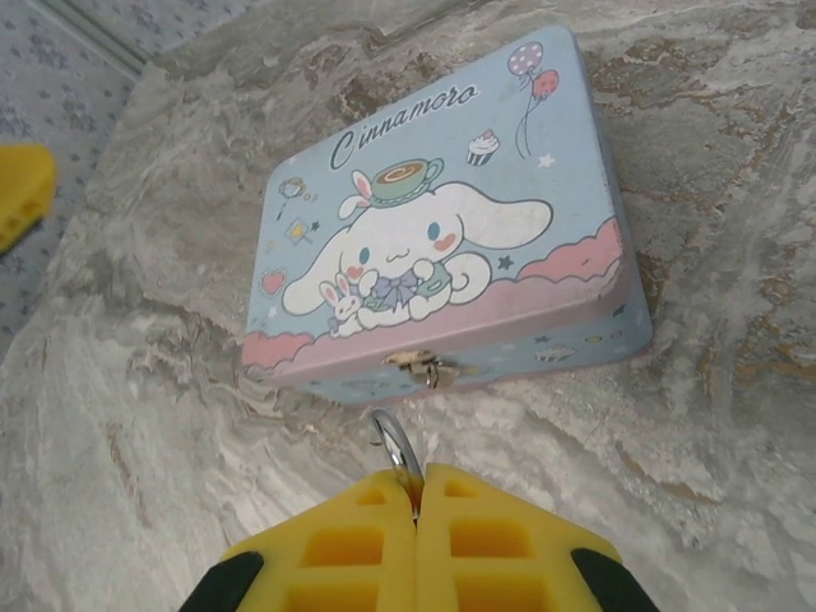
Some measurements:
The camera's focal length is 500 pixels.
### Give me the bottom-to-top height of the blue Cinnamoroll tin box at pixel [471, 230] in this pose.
Its top is 7.6 centimetres up.

